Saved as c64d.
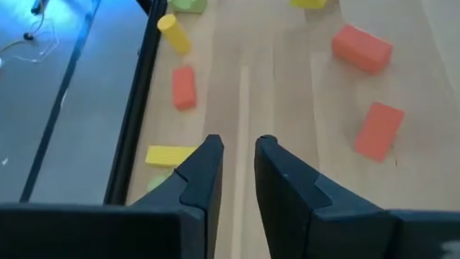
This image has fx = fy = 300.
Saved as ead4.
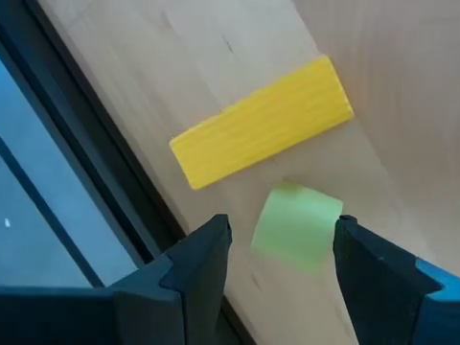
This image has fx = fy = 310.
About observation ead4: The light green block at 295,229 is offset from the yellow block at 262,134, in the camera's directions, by 14 millimetres to the right, 39 millimetres down and 9 millimetres forward.
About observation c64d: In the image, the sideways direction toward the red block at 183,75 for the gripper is left.
